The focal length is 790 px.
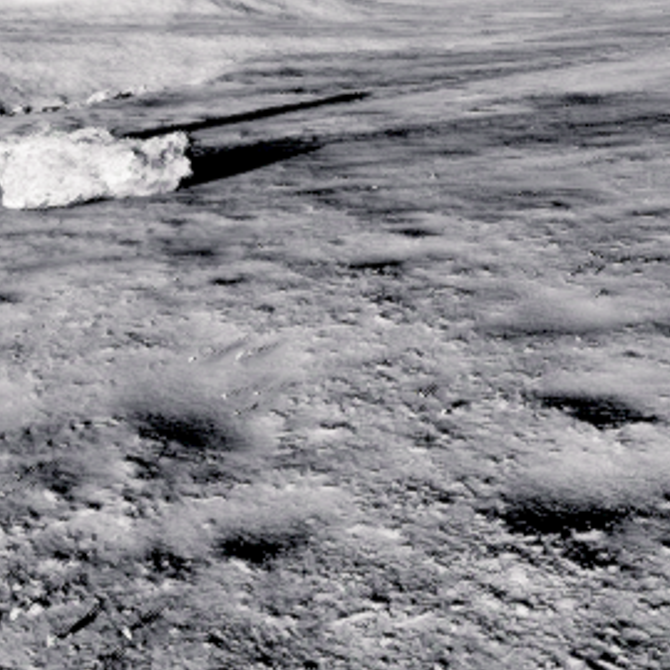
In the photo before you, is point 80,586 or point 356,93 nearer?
point 80,586

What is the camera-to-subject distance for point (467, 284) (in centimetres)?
648

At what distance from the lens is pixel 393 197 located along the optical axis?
393 inches

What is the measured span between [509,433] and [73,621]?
2318 mm

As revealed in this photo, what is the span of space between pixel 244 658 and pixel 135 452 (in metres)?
1.86

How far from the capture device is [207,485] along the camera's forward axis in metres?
4.10

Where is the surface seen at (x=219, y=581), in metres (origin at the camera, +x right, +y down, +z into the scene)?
(-0.49, 1.05, 3.36)

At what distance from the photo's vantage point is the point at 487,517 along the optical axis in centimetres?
355

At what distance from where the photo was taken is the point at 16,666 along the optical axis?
3.03 metres

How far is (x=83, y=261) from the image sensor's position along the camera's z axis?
874 cm

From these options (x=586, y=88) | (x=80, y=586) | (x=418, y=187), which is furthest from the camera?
(x=586, y=88)

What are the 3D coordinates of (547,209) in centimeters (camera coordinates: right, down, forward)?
(224, -131, 833)

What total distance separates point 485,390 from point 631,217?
390 centimetres

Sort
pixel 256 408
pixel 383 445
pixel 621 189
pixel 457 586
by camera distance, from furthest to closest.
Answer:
pixel 621 189, pixel 256 408, pixel 383 445, pixel 457 586

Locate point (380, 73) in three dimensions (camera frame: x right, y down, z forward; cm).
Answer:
(390, -2177, 6650)

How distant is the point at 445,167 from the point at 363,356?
6.83 metres

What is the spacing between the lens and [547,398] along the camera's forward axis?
4.52m

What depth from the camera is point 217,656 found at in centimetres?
295

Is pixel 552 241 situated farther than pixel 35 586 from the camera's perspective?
Yes

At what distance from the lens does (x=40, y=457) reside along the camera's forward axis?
15.1 ft

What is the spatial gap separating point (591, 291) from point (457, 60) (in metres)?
73.1

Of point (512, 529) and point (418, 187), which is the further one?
point (418, 187)

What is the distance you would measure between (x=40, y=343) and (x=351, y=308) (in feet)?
8.22
